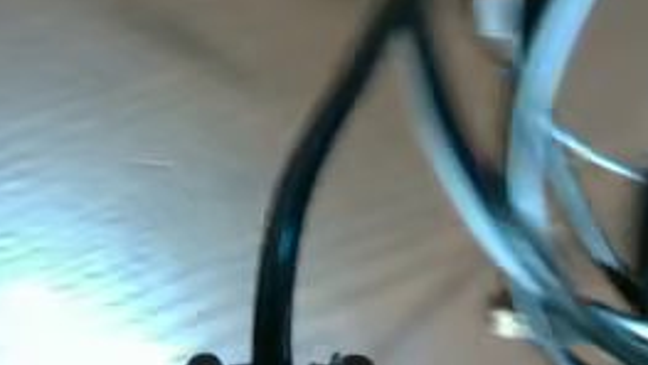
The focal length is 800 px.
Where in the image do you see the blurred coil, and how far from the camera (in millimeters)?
(646,97), 309 millimeters

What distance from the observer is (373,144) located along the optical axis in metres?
0.26

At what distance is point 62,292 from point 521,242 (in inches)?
6.41

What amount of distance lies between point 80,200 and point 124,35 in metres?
0.05

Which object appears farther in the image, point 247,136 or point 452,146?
point 452,146

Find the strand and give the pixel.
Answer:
(282, 242)

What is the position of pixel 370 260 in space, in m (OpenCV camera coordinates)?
(0.015, 0.025, 0.270)

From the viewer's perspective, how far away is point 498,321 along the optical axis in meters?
0.30

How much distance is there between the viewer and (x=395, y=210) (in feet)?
0.88

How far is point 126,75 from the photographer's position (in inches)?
8.48

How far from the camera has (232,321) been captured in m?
0.25

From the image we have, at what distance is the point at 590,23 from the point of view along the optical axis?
286mm

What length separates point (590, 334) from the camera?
0.33 m

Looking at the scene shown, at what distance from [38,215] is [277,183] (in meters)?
0.07

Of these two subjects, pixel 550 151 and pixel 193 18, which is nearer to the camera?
pixel 193 18

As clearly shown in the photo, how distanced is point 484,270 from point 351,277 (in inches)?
2.16

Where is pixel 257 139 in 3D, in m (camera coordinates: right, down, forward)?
(-0.020, -0.013, 0.239)

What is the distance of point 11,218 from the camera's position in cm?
21.2

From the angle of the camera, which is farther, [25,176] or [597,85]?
[597,85]
